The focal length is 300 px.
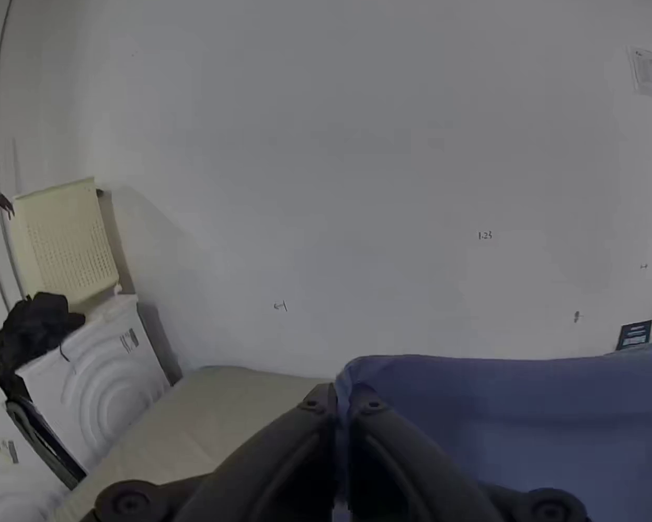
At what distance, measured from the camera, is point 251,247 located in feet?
3.031

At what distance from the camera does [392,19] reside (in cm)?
59.4

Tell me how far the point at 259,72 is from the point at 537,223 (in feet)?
2.912

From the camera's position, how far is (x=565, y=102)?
1.778ft

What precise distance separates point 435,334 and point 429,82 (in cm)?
71.8

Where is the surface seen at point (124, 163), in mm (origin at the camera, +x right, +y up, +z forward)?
(-803, 383, 970)

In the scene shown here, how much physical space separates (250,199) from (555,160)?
0.882 m

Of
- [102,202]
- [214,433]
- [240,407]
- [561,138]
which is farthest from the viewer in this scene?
[102,202]

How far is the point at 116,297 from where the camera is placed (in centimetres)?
101.0

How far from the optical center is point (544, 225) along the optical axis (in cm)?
66.7

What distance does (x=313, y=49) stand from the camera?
0.674 m

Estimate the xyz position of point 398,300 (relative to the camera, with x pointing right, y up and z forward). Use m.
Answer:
(0.211, -0.116, 0.849)

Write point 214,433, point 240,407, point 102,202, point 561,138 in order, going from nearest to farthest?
1. point 561,138
2. point 214,433
3. point 240,407
4. point 102,202

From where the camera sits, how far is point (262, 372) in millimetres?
1048

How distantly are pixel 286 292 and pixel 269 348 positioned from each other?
0.825 feet

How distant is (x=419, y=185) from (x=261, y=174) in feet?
1.470

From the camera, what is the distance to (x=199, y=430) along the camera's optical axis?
764 mm

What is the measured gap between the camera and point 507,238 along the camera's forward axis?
2.322 feet

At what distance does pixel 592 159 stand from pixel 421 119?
20.03 inches

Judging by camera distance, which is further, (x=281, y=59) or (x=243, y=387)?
(x=243, y=387)

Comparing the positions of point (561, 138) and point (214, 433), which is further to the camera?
point (214, 433)

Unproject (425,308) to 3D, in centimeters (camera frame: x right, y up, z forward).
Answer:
(29.2, -14.1, 83.4)

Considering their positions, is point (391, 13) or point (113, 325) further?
point (113, 325)
